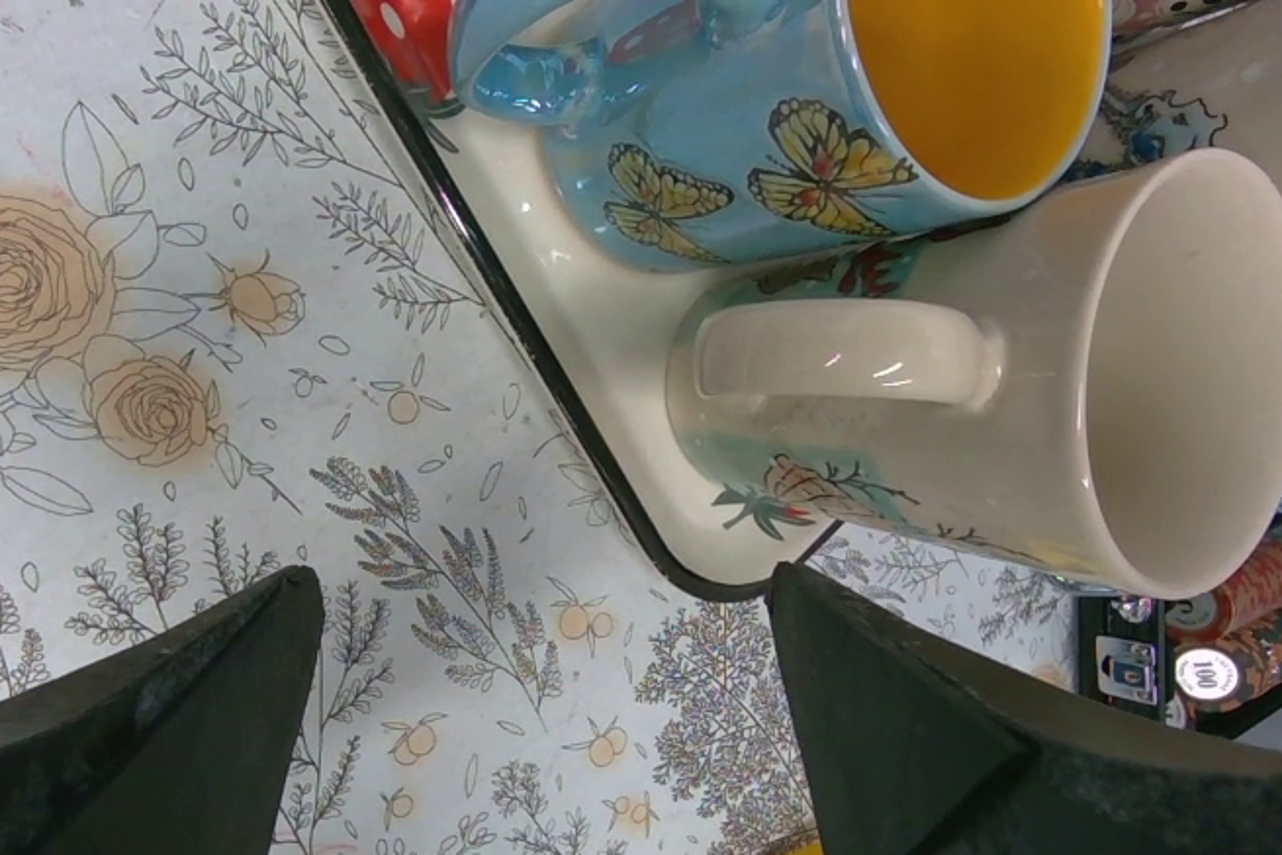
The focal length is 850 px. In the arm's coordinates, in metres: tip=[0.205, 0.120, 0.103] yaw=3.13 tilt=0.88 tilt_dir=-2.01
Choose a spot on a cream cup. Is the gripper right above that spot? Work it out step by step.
Cream cup: pixel (1079, 370)
Spot straight below the gripper: (382, 513)
Gap right in the image: about 0.089 m
Gap up in the image: about 0.037 m
Image right, in the arm's axes = (cos(yaw), sin(yaw)) = (cos(3.13), sin(3.13)) = (-1.000, 0.012)
Image up, in the arm's axes = (-sin(yaw), cos(yaw)) = (-0.012, -1.000)
Move = gap right * image right + gap up * image up = 0.089 * (-1.000, 0.012) + 0.037 * (-0.012, -1.000) = (-0.089, -0.036) m
Target = tip + move = (0.205, 0.120) + (-0.089, -0.036) = (0.116, 0.084) m
Distance to move = sqrt((-0.089)^2 + (-0.036)^2) = 0.096 m
Lined up (within 0.02 m)? 0.096 >= 0.02, so no
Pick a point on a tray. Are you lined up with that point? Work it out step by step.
Tray: pixel (627, 372)
Spot straight below the gripper: (382, 513)
Gap right in the image: about 0.079 m
Gap up in the image: about 0.040 m
Image right, in the arm's axes = (cos(yaw), sin(yaw)) = (cos(3.13), sin(3.13)) = (-1.000, 0.012)
Image up, in the arm's axes = (-sin(yaw), cos(yaw)) = (-0.012, -1.000)
Move = gap right * image right + gap up * image up = 0.079 * (-1.000, 0.012) + 0.040 * (-0.012, -1.000) = (-0.079, -0.039) m
Target = tip + move = (0.205, 0.120) + (-0.079, -0.039) = (0.126, 0.081) m
Distance to move = sqrt((-0.079)^2 + (-0.039)^2) = 0.088 m
Lined up (within 0.02 m)? 0.088 >= 0.02, so no
